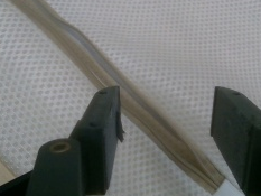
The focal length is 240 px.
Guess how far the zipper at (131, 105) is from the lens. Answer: ~16.6 centimetres
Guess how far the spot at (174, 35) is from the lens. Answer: ~18.9 centimetres
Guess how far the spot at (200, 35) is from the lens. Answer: ~19.0 centimetres
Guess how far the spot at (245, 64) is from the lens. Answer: ~18.3 centimetres
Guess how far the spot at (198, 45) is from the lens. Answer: ~18.7 centimetres
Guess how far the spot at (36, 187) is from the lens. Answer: ~5.7 centimetres
